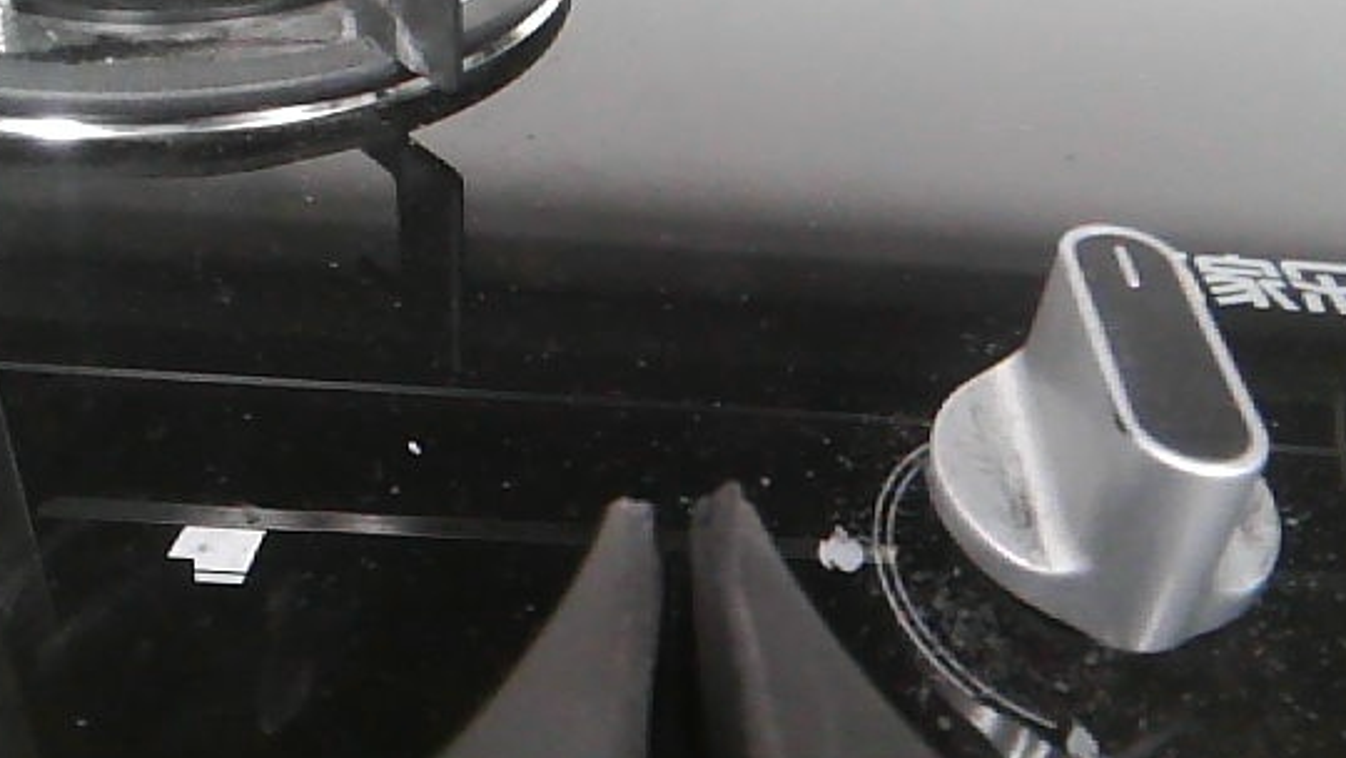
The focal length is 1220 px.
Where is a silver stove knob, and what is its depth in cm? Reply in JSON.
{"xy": [1097, 465], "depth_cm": 14.4}
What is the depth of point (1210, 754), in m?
0.152
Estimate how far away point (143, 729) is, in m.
0.142
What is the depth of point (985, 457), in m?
0.163
